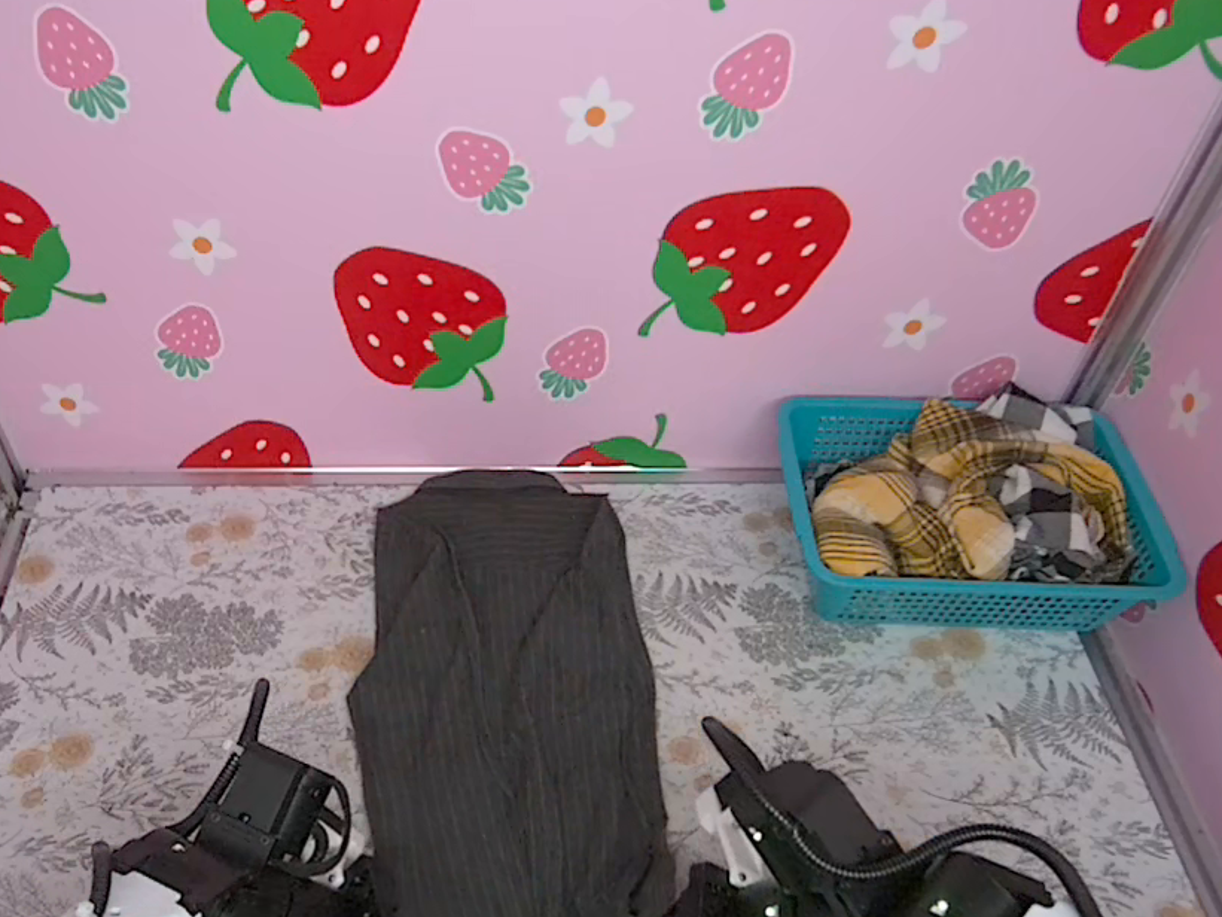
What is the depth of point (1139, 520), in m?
1.066
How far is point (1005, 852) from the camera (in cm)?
94.9
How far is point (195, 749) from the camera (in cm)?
101.6
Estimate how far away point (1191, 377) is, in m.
1.024
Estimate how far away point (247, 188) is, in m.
1.001
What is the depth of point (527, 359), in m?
1.155
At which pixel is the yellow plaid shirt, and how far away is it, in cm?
(1012, 481), 107.3 cm
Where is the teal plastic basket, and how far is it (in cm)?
(1152, 576), 104.2 cm
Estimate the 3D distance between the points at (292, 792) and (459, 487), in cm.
55.6
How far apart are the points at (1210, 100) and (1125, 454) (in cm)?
33.7
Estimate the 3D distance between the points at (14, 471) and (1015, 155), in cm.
108.1
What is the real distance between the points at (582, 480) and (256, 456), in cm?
37.7
